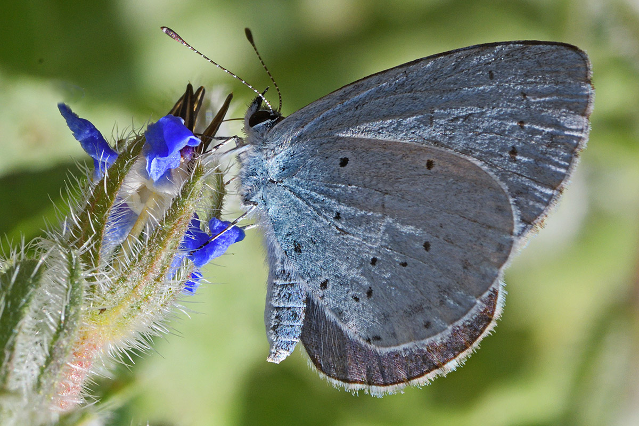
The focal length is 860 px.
Tell me if the butterfly seen at (411,204) would slide into a 4 cm opening without touching the sides. True or false?
=> true
Need depth of the blue flower seen at (205,246) from the camera. [centimeters] Number only.
=> 4.0
If you stretched a string from the blue flower seen at (205,246) straight to the butterfly seen at (411,204), how long would it be (centimeters)? Number only.
=> 1.0
